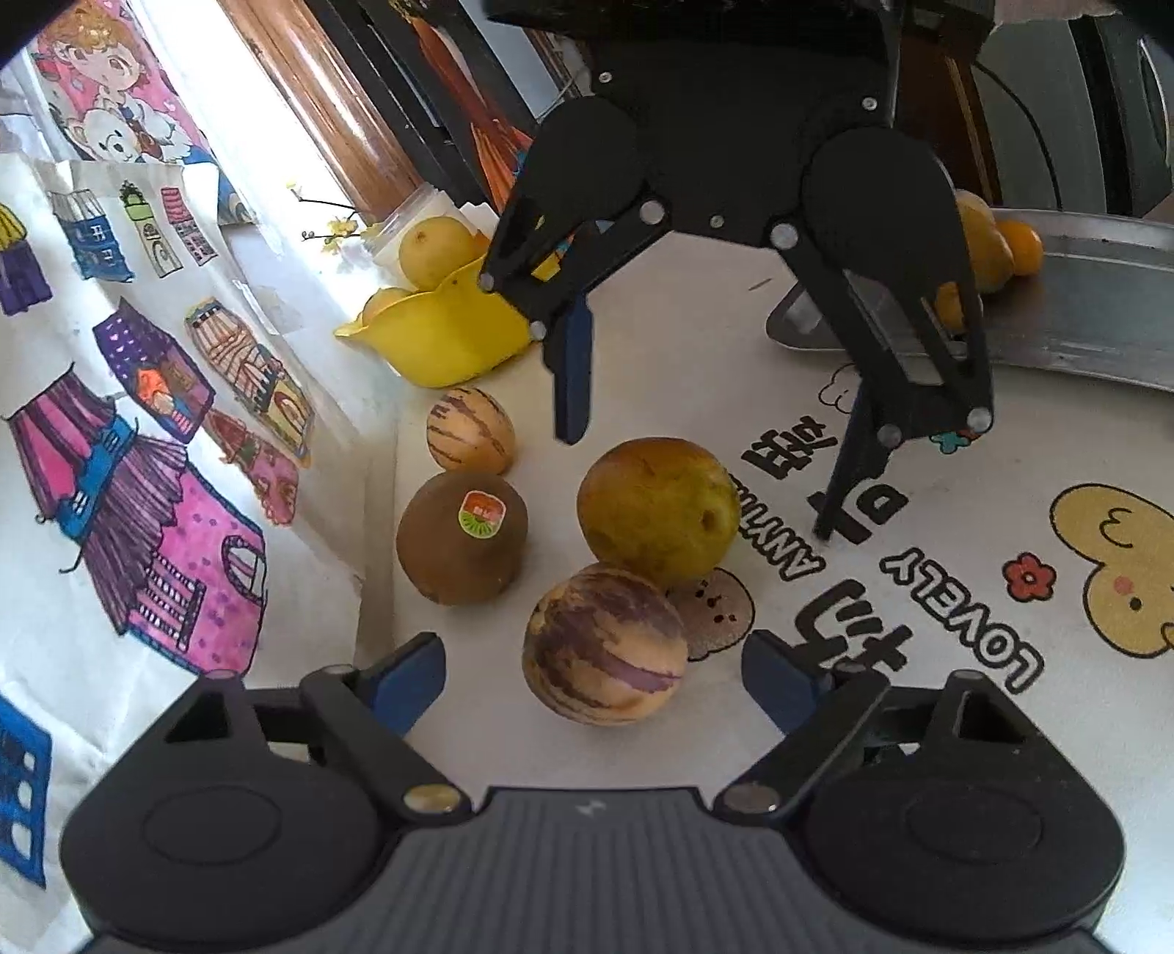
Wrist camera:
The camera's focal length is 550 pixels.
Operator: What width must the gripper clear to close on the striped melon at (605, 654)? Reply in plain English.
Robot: The estimated width of the striped melon at (605, 654) is 45 millimetres.
